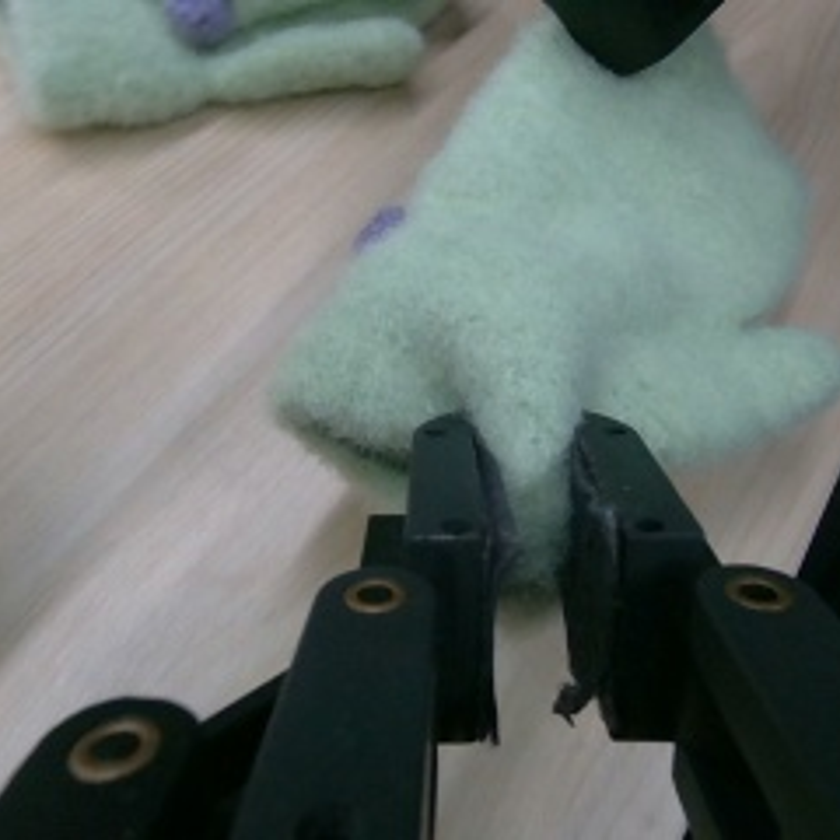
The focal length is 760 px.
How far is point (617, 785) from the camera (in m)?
0.124
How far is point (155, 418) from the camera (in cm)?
14.1
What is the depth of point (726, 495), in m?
0.152
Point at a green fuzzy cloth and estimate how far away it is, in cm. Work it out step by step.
Position in the image: (106, 71)
Endpoints: (8, 64), (414, 64)
Size in pixels = 414 - 8 = 406 px
Physical size ~ 8.8 cm
Depth = focal length * physical size / size in pixels = 760 * 8.8 / 406 = 16.5 cm
